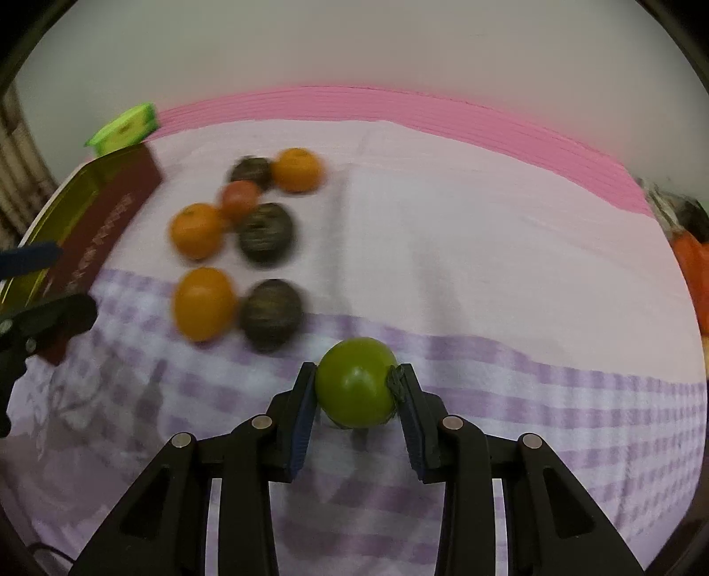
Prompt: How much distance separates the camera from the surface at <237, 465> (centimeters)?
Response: 5.6cm

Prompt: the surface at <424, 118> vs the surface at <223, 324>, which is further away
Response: the surface at <424, 118>

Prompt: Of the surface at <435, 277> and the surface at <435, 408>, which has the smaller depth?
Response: the surface at <435, 408>

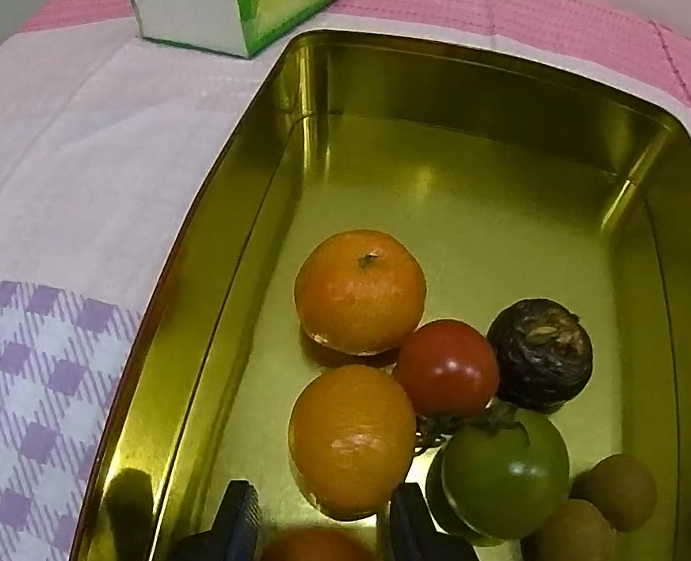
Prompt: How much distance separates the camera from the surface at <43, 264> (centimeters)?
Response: 18.4cm

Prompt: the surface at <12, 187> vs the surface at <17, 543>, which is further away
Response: the surface at <12, 187>

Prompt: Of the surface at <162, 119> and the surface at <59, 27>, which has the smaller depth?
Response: the surface at <162, 119>

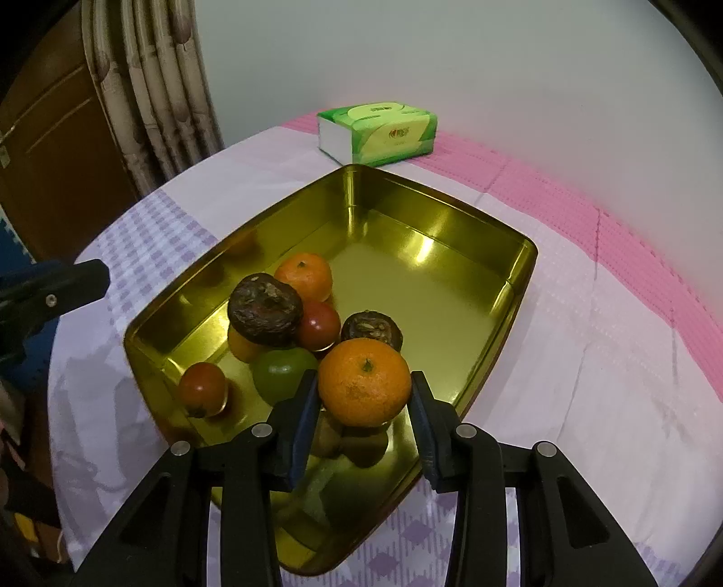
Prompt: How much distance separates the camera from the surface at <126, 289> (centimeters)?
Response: 21.2cm

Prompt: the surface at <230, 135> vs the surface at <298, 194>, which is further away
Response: the surface at <230, 135>

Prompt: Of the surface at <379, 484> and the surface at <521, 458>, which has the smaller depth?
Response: the surface at <521, 458>

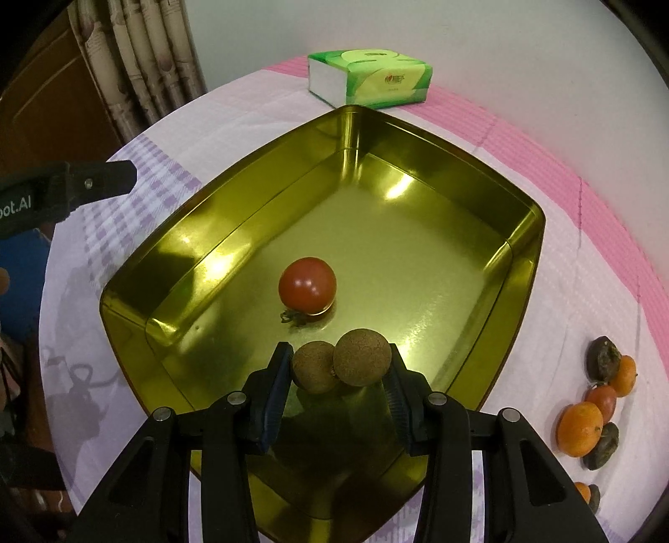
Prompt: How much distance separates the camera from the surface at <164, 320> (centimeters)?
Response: 14.5cm

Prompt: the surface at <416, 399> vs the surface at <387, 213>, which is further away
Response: the surface at <387, 213>

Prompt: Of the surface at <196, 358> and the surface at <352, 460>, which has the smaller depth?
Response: the surface at <352, 460>

